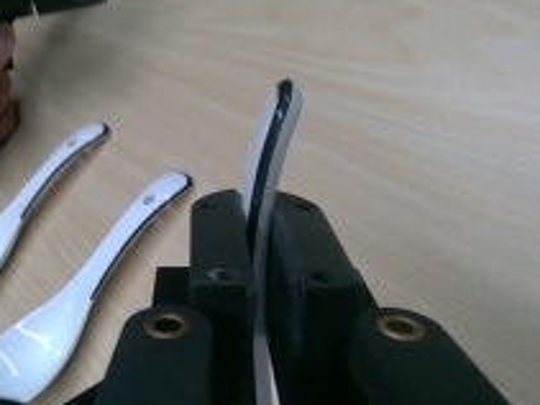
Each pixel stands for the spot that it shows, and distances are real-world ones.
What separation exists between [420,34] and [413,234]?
0.087m

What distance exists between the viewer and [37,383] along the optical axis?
219 millimetres

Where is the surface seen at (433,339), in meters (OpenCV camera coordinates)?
(0.019, 0.016, 0.070)

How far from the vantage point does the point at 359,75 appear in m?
0.237

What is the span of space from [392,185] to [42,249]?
0.181m

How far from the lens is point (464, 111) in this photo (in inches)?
8.15

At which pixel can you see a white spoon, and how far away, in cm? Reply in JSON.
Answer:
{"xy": [270, 162], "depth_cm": 9.6}

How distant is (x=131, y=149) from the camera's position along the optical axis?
0.930 feet

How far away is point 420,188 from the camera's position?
0.659 ft

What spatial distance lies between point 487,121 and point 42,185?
0.704 ft

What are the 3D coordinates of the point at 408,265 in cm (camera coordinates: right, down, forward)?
(4.4, 2.0, 19.0)

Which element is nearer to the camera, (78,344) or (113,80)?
(78,344)

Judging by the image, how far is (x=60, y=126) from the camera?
327 mm

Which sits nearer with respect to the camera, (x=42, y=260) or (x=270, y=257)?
(x=270, y=257)

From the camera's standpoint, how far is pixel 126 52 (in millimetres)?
330

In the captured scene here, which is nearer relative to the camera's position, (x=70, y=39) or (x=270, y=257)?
(x=270, y=257)

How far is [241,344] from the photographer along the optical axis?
77 millimetres
